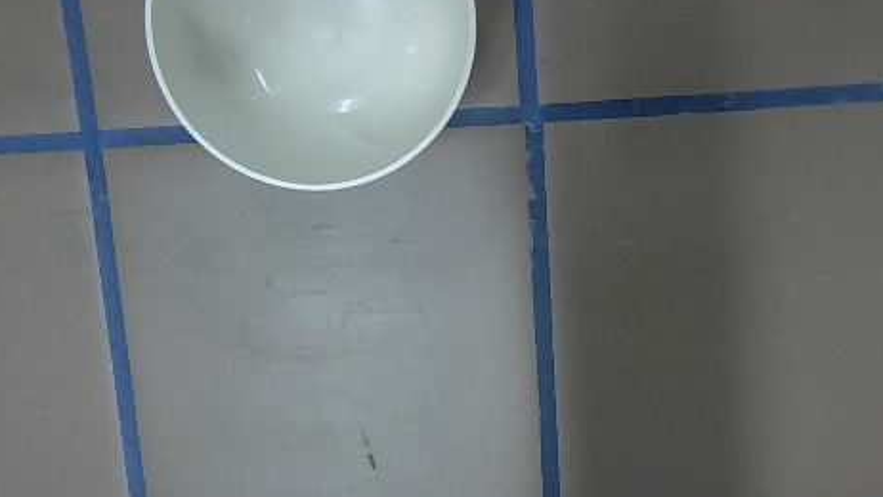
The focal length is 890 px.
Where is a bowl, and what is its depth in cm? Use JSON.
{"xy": [312, 2], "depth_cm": 46.4}
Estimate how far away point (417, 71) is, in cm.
45.5
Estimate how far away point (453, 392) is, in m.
0.51
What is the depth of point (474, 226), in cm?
48.8
